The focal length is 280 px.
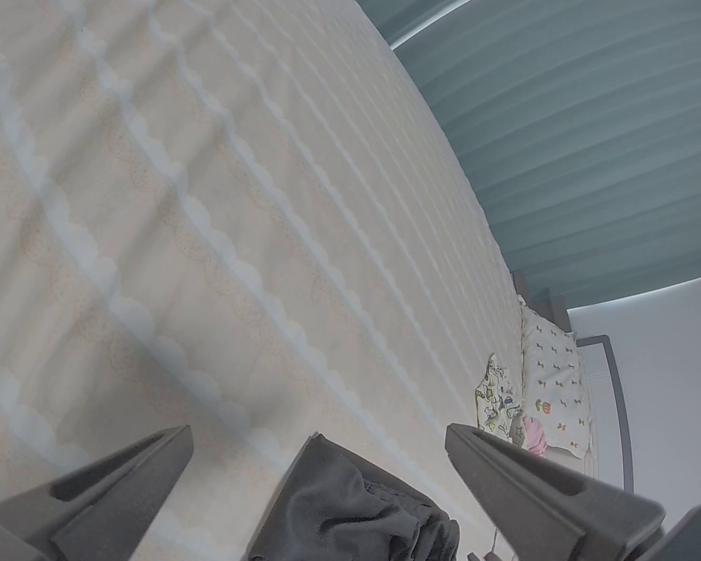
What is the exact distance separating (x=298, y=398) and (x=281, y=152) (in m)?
0.219

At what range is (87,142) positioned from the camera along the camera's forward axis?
0.367 feet

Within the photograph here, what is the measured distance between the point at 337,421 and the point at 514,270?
1.763m

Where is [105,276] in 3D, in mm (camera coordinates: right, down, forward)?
(-128, -4, 112)

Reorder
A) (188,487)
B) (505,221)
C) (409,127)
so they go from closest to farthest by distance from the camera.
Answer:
(188,487)
(409,127)
(505,221)

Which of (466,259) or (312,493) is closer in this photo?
(312,493)

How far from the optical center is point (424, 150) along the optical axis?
25.93 inches

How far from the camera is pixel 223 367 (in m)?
0.155

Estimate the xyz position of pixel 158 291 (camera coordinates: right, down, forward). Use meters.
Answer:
(-0.109, 0.005, 0.135)

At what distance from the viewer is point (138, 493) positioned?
4.7 cm

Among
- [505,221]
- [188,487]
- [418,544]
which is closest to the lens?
[188,487]

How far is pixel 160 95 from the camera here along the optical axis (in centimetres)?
15.7

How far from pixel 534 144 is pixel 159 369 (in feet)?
5.272

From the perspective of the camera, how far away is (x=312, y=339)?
0.717 ft

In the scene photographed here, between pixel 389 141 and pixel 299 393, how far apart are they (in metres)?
0.458

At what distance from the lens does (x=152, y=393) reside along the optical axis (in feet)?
0.384

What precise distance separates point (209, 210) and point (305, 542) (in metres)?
0.239

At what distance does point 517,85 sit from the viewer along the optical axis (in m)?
1.028

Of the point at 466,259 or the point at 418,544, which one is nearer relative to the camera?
the point at 418,544

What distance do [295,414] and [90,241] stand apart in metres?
0.174

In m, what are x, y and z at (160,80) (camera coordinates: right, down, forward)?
(-0.142, -0.160, 0.158)

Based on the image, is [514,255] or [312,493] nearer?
[312,493]

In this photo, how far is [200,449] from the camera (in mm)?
127
